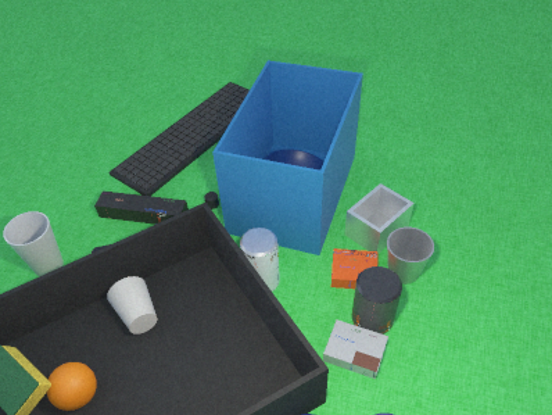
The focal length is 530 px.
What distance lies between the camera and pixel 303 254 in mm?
1058

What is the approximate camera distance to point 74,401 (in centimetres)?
80.5

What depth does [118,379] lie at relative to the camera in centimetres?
88.1

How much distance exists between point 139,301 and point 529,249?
2.435 feet

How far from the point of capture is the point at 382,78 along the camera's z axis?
1459mm

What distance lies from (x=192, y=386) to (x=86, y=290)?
271mm

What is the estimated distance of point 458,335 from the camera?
92.6 centimetres

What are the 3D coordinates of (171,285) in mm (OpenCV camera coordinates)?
(-203, 150, 1014)

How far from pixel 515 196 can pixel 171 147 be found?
0.771 metres

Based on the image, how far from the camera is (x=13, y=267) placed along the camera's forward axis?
1.061 meters

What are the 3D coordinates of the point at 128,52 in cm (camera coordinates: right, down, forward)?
(-44.4, -46.3, 161.0)

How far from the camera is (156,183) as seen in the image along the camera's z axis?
1194mm

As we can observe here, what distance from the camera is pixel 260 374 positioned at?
0.882 meters
